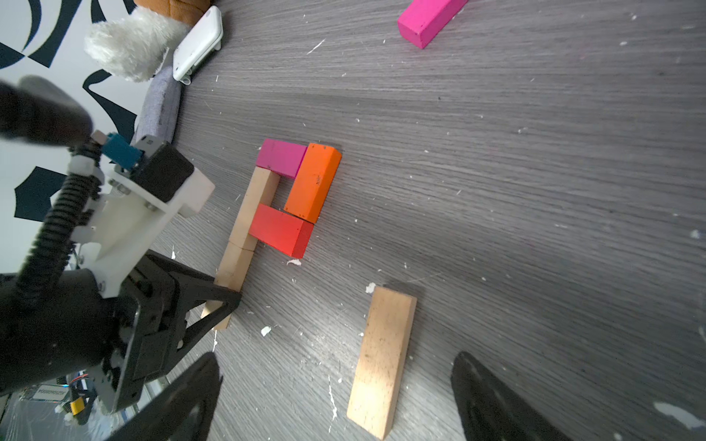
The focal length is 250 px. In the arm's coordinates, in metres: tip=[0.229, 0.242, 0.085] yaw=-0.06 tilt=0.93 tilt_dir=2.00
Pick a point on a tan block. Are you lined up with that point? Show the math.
Tan block: pixel (388, 328)
Where the gripper would land, going straight down: (395, 345)
Offset right in the picture ~ -0.005 m
Offset up in the picture ~ 0.009 m
Picture right, in the arm's axes = (cos(yaw), sin(yaw)) = (cos(-0.06), sin(-0.06)) = (0.998, -0.060)
Picture up, in the arm's axes = (-sin(yaw), cos(yaw)) = (0.060, 0.998)
Move = offset right * picture right + offset up * picture up = -0.005 * (0.998, -0.060) + 0.009 * (0.060, 0.998) = (-0.004, 0.009) m
Goal = tip + move = (0.229, 0.242) + (-0.004, 0.009) = (0.225, 0.251) m
Length of the move = sqrt((-0.004)**2 + 0.009**2) = 0.010 m
Lined up (within 0.02 m)? 0.010 < 0.02, so yes
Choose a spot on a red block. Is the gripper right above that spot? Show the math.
Red block: pixel (278, 228)
Where the gripper would land, going straight down: (395, 345)
Offset right in the picture ~ -0.099 m
Offset up in the picture ~ 0.080 m
Picture right, in the arm's axes = (cos(yaw), sin(yaw)) = (cos(-0.06), sin(-0.06)) = (0.998, -0.060)
Picture up, in the arm's axes = (-sin(yaw), cos(yaw)) = (0.060, 0.998)
Move = offset right * picture right + offset up * picture up = -0.099 * (0.998, -0.060) + 0.080 * (0.060, 0.998) = (-0.094, 0.086) m
Goal = tip + move = (0.229, 0.242) + (-0.094, 0.086) = (0.135, 0.328) m
Length of the move = sqrt((-0.094)**2 + 0.086**2) = 0.127 m
Lined up (within 0.02 m)? 0.127 >= 0.02, so no
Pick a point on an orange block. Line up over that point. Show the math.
Orange block: pixel (322, 157)
Where the gripper would land, going straight down: (395, 345)
Offset right in the picture ~ -0.053 m
Offset up in the picture ~ 0.130 m
Picture right, in the arm's axes = (cos(yaw), sin(yaw)) = (cos(-0.06), sin(-0.06)) = (0.998, -0.060)
Picture up, in the arm's axes = (-sin(yaw), cos(yaw)) = (0.060, 0.998)
Move = offset right * picture right + offset up * picture up = -0.053 * (0.998, -0.060) + 0.130 * (0.060, 0.998) = (-0.045, 0.133) m
Goal = tip + move = (0.229, 0.242) + (-0.045, 0.133) = (0.184, 0.375) m
Length of the move = sqrt((-0.045)**2 + 0.133**2) = 0.140 m
Lined up before moving (within 0.02 m)? 0.140 >= 0.02, so no
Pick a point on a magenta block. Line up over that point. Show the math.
Magenta block: pixel (280, 157)
Where the gripper would land, going straight down: (395, 345)
Offset right in the picture ~ -0.100 m
Offset up in the picture ~ 0.145 m
Picture right, in the arm's axes = (cos(yaw), sin(yaw)) = (cos(-0.06), sin(-0.06)) = (0.998, -0.060)
Picture up, in the arm's axes = (-sin(yaw), cos(yaw)) = (0.060, 0.998)
Move = offset right * picture right + offset up * picture up = -0.100 * (0.998, -0.060) + 0.145 * (0.060, 0.998) = (-0.091, 0.151) m
Goal = tip + move = (0.229, 0.242) + (-0.091, 0.151) = (0.138, 0.393) m
Length of the move = sqrt((-0.091)**2 + 0.151**2) = 0.176 m
Lined up before moving (within 0.02 m)? 0.176 >= 0.02, so no
